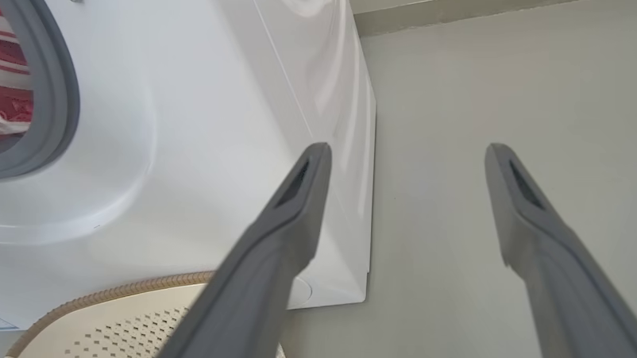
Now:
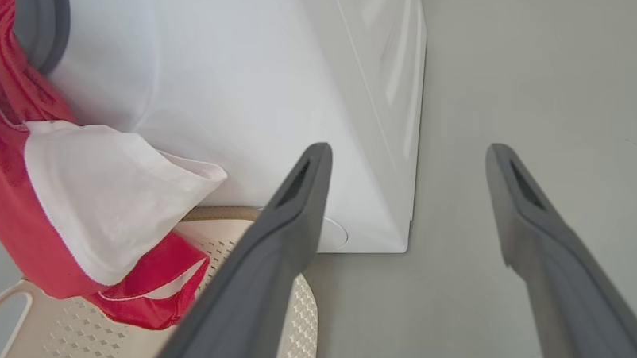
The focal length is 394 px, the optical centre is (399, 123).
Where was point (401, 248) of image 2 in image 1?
[360, 297]
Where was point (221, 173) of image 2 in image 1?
[199, 239]
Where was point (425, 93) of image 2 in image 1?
[378, 154]
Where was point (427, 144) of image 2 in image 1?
[382, 201]
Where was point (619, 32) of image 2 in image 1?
[538, 92]
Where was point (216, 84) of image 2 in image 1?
[199, 165]
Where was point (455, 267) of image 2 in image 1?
[410, 310]
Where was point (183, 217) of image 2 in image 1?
[163, 283]
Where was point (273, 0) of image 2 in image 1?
[247, 103]
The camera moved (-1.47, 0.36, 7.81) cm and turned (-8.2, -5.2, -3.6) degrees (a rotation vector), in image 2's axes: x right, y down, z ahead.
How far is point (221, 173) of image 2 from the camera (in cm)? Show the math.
Same point in image 1: (199, 239)
Lens distortion: small
With the camera's turn undone = (199, 239) rotated by (8.2, 5.2, 3.6) degrees = (242, 166)
Parallax in x = 242 - 221 = 21 px
Pixels from centre = 242 - 399 = -157 px
Depth = (focal length * move right - pixels from centre * move ahead) / parallax = (394 * (-1.47) - (-157) * 7.81) / 21 = (-579.18 - (-1226.17)) / 21 = 646.99 / 21 = 30.8 cm
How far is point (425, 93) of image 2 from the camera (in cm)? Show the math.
Same point in image 1: (378, 154)
Lens distortion: small
With the camera's turn undone = (378, 154) rotated by (8.2, 5.2, 3.6) degrees = (414, 97)
Parallax in x = 414 - 425 = -11 px
Pixels from centre = 414 - 399 = 15 px
Depth = (focal length * move right - pixels from centre * move ahead) / parallax = (394 * (-1.47) - 15 * 7.81) / (-11) = (-579.18 - 117.15) / (-11) = -696.33 / (-11) = 63.3 cm
